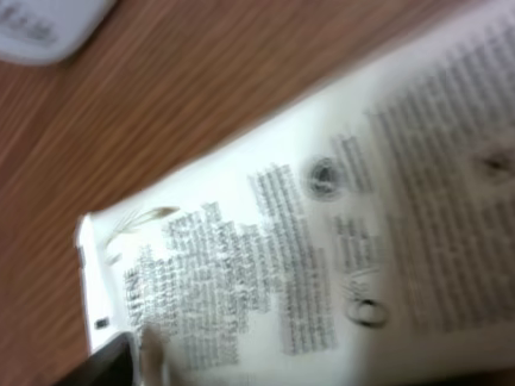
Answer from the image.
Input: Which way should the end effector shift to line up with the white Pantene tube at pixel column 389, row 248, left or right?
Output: Right.
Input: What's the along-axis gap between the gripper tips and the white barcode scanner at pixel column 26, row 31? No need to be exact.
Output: 77 millimeters.
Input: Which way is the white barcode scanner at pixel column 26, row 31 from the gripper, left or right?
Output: Left.
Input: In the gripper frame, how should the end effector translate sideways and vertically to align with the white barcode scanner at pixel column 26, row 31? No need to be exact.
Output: 80 millimeters to the left, 73 millimeters up.
